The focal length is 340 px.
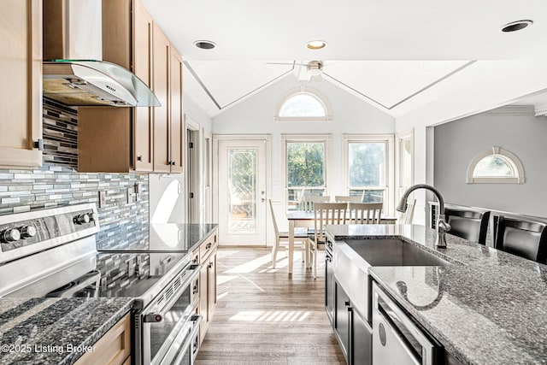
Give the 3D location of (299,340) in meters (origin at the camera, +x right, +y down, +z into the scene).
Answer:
(0.21, 1.26, 2.72)

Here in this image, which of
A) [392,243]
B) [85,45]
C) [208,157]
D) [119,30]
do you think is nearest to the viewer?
[85,45]

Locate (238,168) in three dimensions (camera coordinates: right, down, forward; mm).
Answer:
(-633, -250, 6246)

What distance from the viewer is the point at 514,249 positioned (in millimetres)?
2131

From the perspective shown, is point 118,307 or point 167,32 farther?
point 167,32

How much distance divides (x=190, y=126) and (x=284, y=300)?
252 cm

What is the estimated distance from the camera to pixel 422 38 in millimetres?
2498

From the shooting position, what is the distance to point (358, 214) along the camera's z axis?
4.67m

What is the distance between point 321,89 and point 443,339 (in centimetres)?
575

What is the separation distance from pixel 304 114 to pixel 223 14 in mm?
4213

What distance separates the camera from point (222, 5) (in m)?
2.02

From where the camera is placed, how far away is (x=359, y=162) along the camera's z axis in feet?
20.5

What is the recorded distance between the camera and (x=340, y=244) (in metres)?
2.34

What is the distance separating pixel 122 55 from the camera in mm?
1812

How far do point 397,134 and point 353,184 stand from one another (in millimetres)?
1173

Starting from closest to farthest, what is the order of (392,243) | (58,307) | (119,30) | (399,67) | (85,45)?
(58,307), (85,45), (119,30), (392,243), (399,67)

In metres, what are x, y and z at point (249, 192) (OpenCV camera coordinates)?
(-0.45, 0.19, 6.26)

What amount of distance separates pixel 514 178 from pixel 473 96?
2.32m

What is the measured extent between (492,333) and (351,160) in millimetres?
5514

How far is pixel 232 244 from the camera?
6.27m

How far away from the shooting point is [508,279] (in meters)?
1.33

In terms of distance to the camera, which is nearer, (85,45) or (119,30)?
(85,45)

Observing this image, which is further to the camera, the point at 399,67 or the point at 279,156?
the point at 279,156
